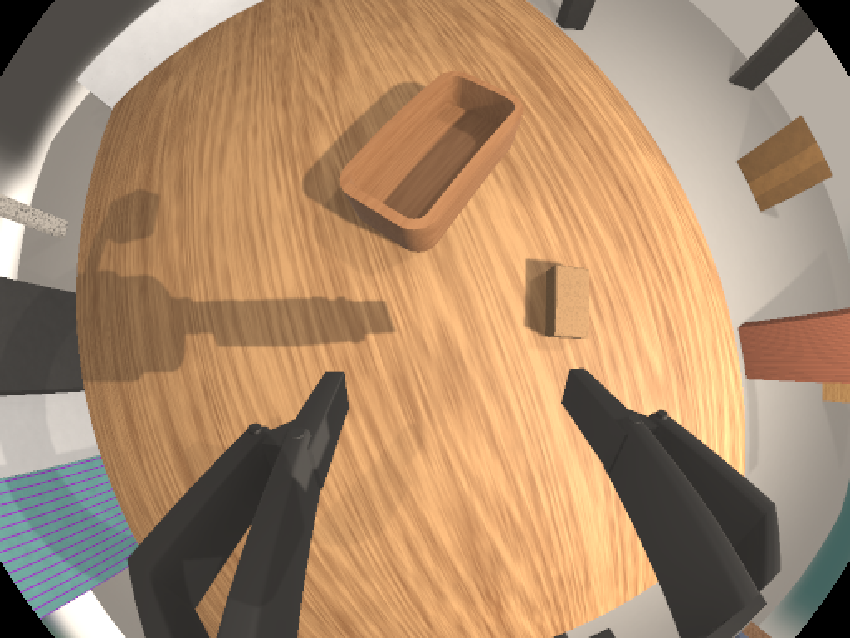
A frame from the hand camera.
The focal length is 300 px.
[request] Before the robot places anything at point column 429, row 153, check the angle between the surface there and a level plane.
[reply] Approximately 0 deg.
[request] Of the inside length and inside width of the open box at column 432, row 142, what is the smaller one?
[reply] Approximately 0.068 m.
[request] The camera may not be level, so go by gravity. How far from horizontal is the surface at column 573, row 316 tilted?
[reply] Approximately 0 deg.
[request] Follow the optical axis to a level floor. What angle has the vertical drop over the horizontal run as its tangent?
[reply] Approximately 84 deg.
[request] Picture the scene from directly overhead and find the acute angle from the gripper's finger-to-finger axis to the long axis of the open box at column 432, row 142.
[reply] Approximately 55 deg.
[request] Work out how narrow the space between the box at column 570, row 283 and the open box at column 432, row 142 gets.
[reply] Approximately 0.089 m.
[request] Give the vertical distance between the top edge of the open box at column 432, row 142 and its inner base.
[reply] Approximately 0.042 m.
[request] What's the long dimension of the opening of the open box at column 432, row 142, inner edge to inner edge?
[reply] Approximately 0.148 m.
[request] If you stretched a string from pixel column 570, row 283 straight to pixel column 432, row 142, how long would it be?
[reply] Approximately 0.176 m.
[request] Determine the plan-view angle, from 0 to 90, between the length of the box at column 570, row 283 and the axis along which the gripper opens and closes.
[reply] Approximately 86 deg.
